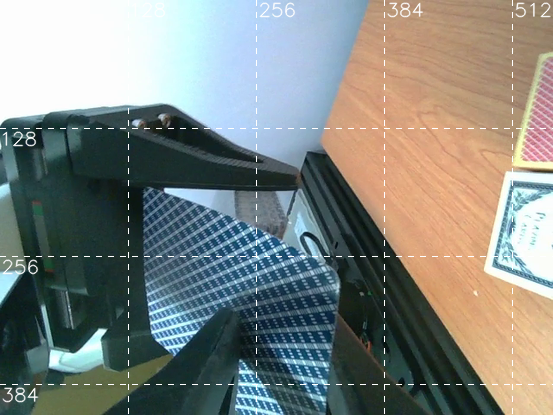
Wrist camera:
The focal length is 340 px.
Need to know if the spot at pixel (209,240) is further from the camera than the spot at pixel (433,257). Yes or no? No.
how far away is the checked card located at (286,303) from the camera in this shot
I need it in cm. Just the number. 7.8
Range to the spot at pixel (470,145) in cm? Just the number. 25.5
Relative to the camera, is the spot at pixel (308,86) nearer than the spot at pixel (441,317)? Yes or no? No.
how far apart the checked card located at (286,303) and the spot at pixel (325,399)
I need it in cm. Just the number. 2.2
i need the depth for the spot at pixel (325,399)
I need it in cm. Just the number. 7.3
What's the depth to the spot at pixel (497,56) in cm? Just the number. 24.0
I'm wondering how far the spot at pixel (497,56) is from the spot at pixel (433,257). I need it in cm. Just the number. 15.7
